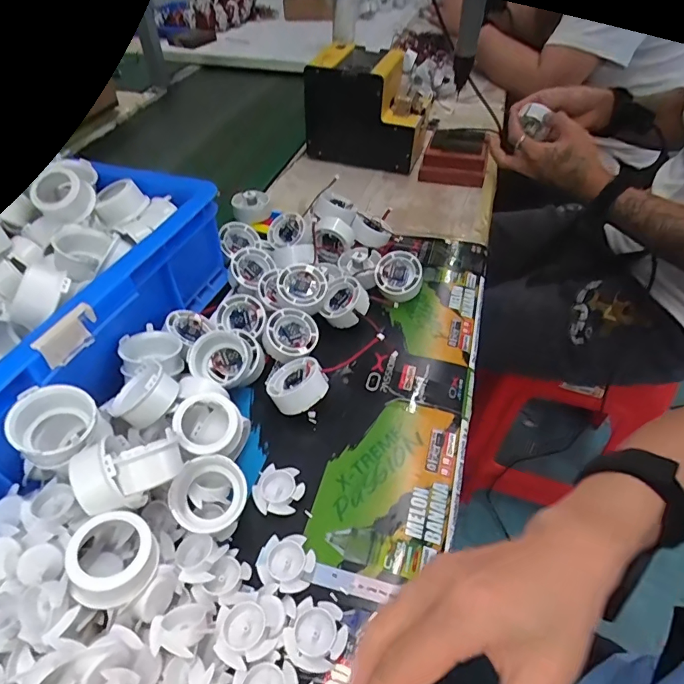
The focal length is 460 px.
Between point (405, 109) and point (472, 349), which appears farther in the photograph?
point (405, 109)

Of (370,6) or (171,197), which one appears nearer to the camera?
(171,197)

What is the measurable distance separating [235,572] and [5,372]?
213 mm

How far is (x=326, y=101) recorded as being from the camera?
28.84 inches

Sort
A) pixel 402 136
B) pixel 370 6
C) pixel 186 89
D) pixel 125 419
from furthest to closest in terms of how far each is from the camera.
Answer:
pixel 370 6 > pixel 186 89 > pixel 402 136 > pixel 125 419

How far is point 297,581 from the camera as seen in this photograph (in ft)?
1.074

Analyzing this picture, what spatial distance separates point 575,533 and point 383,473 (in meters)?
0.171

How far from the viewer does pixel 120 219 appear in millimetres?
480

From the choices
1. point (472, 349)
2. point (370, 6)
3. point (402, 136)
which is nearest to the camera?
point (472, 349)

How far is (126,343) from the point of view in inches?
16.43

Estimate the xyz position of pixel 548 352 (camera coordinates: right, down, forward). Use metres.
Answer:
(0.327, 0.016, 0.720)

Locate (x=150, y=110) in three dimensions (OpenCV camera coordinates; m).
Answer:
(-0.438, -0.529, 1.040)

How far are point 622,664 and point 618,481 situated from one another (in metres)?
0.241

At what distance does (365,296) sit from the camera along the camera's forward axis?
505 mm

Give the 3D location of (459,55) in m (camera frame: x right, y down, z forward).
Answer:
(0.200, -0.488, 0.776)

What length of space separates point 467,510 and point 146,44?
4.253 ft

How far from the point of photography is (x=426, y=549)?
345mm

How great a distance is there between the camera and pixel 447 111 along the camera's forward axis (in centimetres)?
97.2

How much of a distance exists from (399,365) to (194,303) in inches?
9.38

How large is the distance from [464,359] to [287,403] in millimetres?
190

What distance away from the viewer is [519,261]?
0.937 m

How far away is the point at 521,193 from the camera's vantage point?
0.859m

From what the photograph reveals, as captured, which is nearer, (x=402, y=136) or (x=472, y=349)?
(x=472, y=349)
